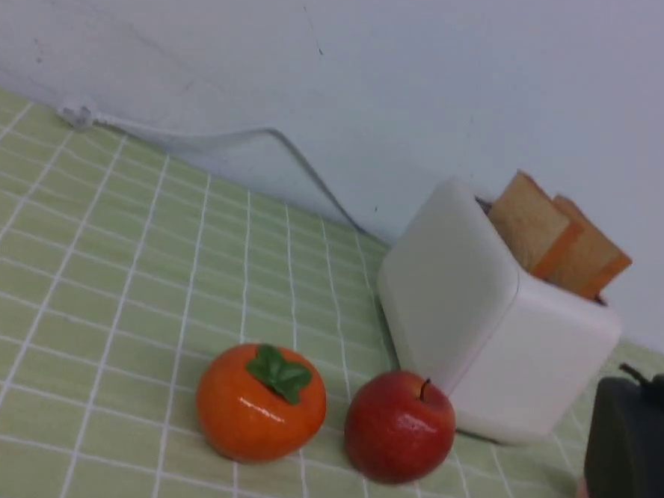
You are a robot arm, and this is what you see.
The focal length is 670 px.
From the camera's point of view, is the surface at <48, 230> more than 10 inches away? yes
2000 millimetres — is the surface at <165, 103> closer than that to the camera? yes
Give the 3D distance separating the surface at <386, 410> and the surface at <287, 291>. about 21.3 centimetres
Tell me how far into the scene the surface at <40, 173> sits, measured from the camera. about 60.1 centimetres
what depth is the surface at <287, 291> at about 63.8 centimetres
